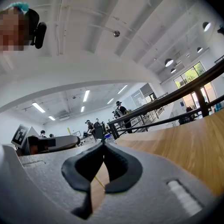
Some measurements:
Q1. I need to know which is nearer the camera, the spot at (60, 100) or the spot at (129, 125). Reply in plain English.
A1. Depth-wise, of the spot at (60, 100) and the spot at (129, 125), the nearer is the spot at (129, 125).

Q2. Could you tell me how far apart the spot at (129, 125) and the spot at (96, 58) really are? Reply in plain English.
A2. The spot at (129, 125) and the spot at (96, 58) sit about 3.00 meters from each other.

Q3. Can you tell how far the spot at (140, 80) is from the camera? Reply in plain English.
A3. The depth at the spot at (140, 80) is 3.11 meters.

